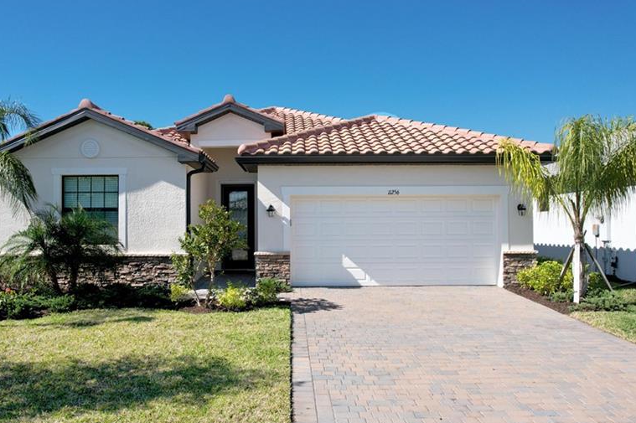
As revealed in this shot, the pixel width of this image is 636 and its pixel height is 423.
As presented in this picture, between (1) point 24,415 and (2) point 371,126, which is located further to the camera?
(2) point 371,126

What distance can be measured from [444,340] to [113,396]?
16.7 ft

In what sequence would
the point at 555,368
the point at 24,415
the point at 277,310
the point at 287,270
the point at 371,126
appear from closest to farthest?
the point at 24,415, the point at 555,368, the point at 277,310, the point at 287,270, the point at 371,126

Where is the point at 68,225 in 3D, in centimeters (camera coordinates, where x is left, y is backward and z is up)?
(567, -1021, -32)

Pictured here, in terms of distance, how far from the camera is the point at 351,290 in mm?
12381

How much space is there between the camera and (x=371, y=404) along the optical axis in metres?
5.11

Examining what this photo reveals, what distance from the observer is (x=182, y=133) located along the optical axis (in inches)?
620

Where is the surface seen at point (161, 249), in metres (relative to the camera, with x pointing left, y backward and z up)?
(4.26, -12.40, -1.02)

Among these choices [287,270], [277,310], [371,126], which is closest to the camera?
[277,310]

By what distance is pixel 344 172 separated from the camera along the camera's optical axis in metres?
12.6

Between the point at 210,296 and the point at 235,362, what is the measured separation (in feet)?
13.5

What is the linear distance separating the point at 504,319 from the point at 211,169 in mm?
9185

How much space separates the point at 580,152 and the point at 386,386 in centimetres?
740

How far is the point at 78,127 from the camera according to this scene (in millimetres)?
12349

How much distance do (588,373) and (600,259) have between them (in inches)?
447

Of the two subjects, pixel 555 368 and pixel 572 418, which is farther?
pixel 555 368

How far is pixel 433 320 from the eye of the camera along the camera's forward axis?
9.18 m

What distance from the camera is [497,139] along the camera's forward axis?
1331cm

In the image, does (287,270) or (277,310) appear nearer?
(277,310)

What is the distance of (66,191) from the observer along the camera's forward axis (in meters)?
12.5

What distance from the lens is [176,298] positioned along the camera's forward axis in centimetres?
1033

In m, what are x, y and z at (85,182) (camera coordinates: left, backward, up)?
(6.47, -12.52, 0.82)

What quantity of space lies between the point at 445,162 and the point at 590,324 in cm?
521
